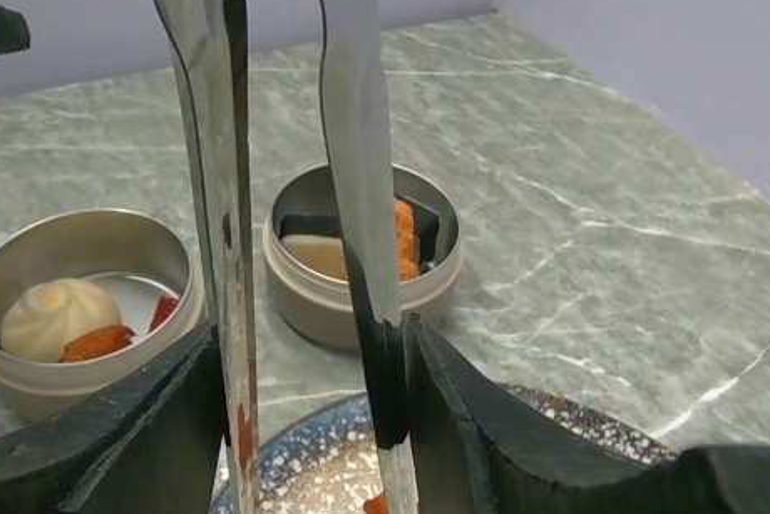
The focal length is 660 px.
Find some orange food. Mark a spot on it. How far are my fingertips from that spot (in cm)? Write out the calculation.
Where the fingertips would meet: pixel (315, 334), depth: about 14.9 cm
Orange food: pixel (104, 340), depth: about 31.8 cm
Forward = object depth - fingertip depth = 31.8 - 14.9 = 16.9 cm
Right of the fingertips: about -10.8 cm
Down from the fingertips: about 2.4 cm
Straight-line distance = sqrt(forward^2 + right^2 + down^2) = sqrt(16.9^2 + (-10.8)^2 + 2.4^2) = 20.2 cm
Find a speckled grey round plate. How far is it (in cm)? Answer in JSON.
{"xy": [320, 469], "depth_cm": 30.9}
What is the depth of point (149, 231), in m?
0.367
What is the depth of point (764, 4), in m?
0.481
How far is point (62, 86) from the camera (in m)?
0.595
